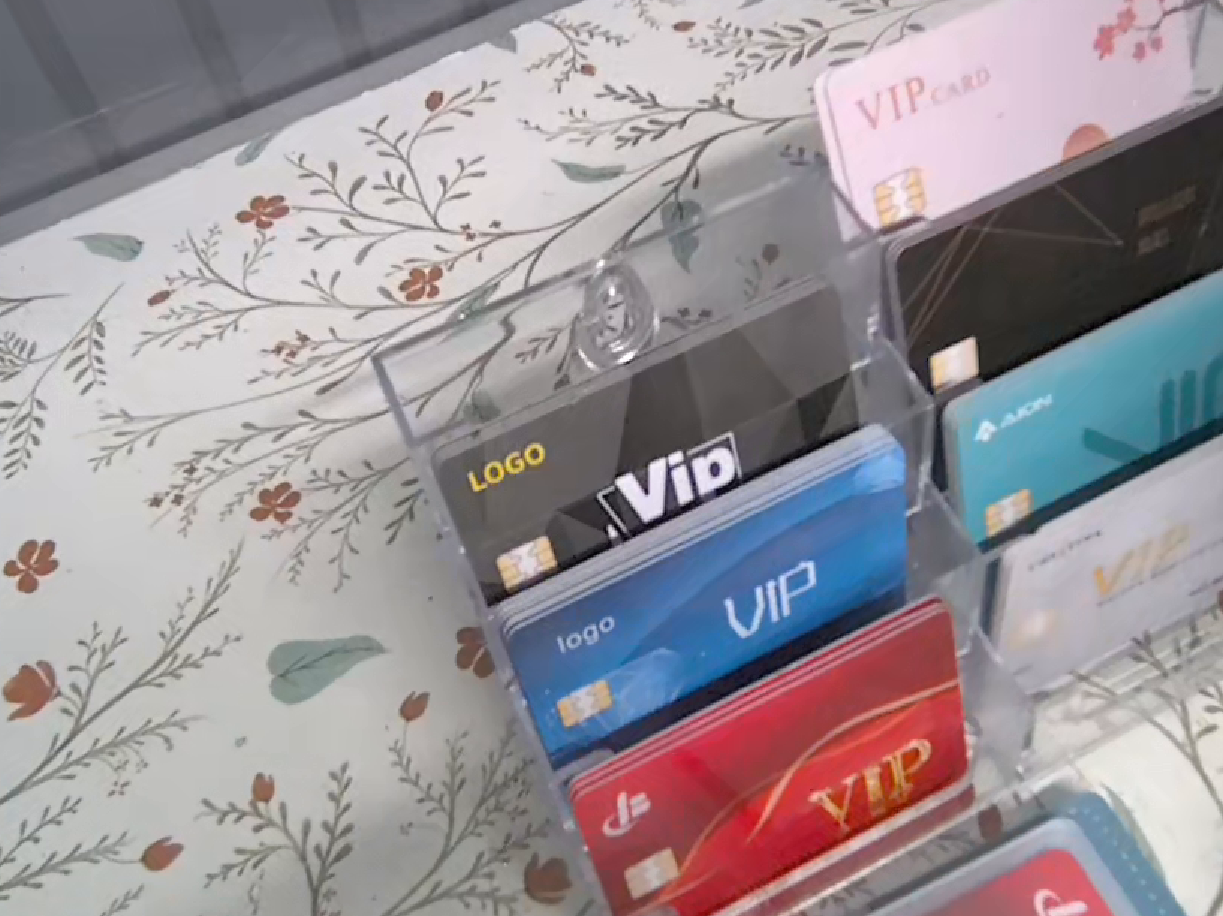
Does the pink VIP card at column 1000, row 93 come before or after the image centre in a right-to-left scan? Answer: before
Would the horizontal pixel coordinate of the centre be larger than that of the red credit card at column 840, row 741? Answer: no
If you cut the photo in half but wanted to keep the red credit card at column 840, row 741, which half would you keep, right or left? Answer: right
